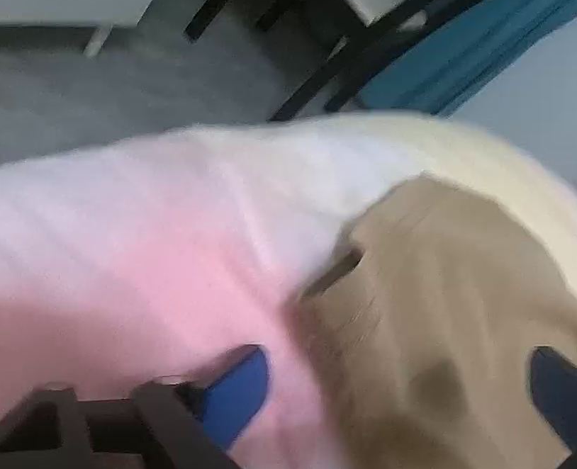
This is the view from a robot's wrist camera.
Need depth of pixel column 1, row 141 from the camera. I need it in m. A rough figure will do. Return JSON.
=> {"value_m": 0.85}
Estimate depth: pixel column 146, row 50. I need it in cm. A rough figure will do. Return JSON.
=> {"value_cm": 120}
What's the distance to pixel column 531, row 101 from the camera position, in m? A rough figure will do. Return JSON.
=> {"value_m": 1.42}
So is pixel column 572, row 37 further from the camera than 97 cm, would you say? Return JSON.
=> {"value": true}
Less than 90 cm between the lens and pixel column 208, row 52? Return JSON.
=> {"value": false}
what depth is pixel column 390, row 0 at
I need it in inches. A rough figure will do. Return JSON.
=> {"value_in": 46}
